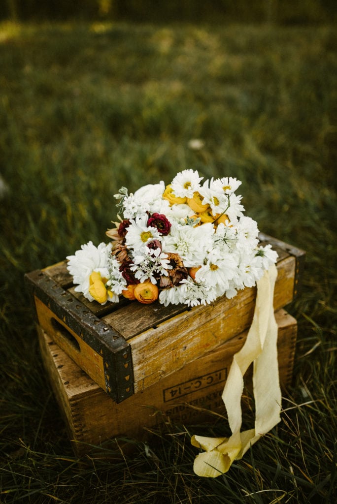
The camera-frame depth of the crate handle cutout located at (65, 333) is 38 inches.
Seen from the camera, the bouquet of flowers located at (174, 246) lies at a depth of 34 inches.
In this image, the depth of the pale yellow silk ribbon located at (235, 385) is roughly 38 inches.
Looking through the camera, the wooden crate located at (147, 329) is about 34 inches away.
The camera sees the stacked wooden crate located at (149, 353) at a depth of 34 inches.
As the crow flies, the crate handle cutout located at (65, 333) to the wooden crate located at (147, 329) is 7 inches.
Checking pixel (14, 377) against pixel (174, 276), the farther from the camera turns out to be pixel (14, 377).
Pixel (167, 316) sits 35 inches from the camera.
